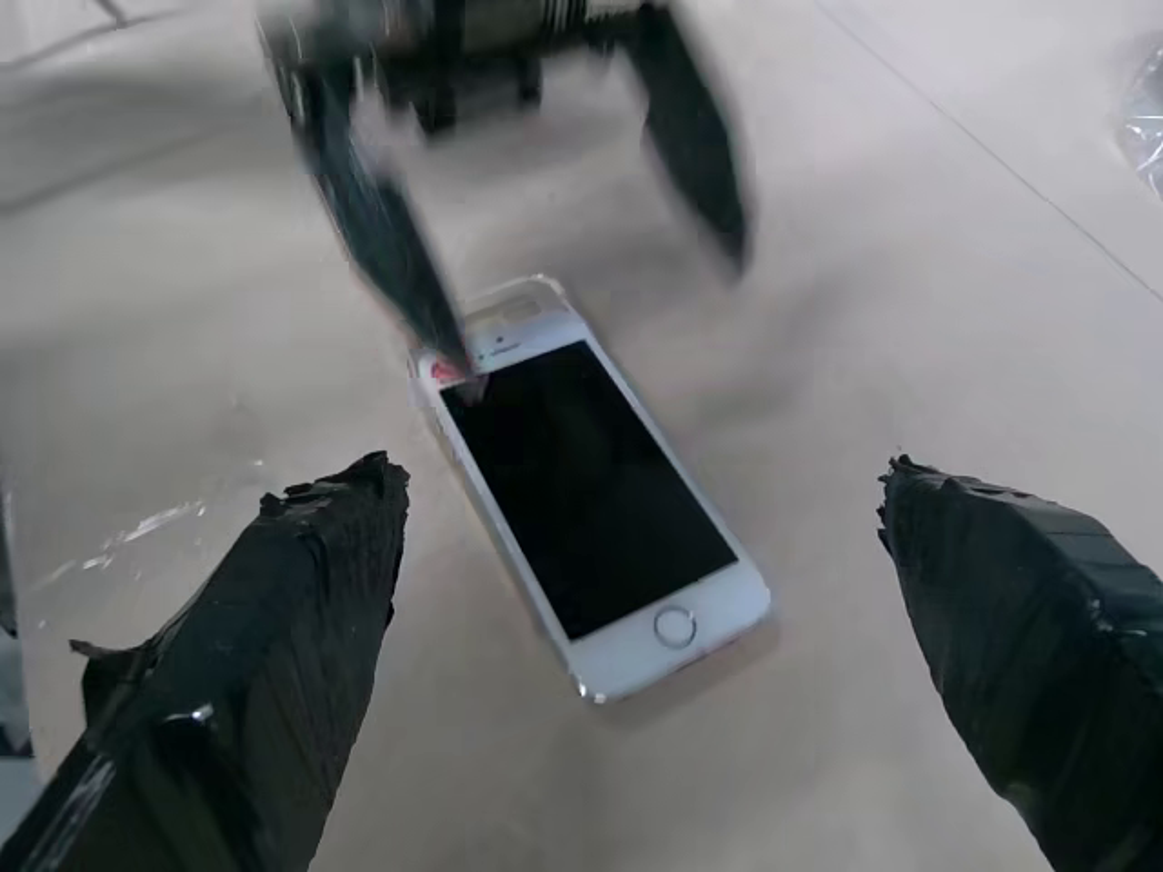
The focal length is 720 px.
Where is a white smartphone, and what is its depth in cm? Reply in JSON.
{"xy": [640, 582], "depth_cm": 19.4}
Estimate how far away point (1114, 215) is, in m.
0.29
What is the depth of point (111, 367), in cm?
23.1
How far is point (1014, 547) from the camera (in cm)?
7.3
